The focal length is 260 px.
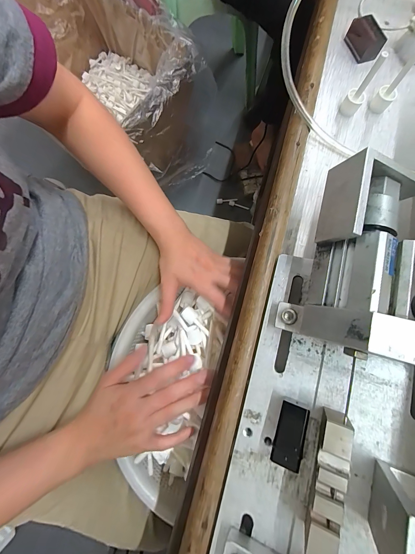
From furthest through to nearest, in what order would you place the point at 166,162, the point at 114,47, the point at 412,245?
the point at 114,47 → the point at 166,162 → the point at 412,245

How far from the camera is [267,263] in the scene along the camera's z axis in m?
0.230

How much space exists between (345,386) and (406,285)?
0.292ft

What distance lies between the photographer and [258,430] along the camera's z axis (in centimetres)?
20.4

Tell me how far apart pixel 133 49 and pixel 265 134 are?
471 millimetres

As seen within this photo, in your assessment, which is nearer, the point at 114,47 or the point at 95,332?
the point at 95,332

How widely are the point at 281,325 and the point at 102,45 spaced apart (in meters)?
1.098

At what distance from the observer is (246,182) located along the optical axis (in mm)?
957

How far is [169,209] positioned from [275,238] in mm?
170

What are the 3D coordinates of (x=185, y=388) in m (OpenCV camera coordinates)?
(-0.021, 0.119, 0.306)

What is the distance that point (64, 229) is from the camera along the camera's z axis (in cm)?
31.9

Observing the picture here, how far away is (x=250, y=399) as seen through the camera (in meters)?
0.208

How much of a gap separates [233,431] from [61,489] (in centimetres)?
27.6

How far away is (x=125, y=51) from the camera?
2.500ft

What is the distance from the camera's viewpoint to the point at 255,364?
213mm

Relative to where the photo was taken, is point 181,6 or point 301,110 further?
point 181,6

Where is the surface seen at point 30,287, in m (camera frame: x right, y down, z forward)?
(-0.171, 0.006, 0.271)

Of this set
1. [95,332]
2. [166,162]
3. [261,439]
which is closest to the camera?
[261,439]

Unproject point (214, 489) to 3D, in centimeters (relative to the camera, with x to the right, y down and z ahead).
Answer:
(0.8, 15.3, 21.0)

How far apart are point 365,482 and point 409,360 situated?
0.343 feet

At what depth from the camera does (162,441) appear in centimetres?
30.1

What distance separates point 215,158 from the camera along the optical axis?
1020 millimetres

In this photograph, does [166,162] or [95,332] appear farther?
[166,162]
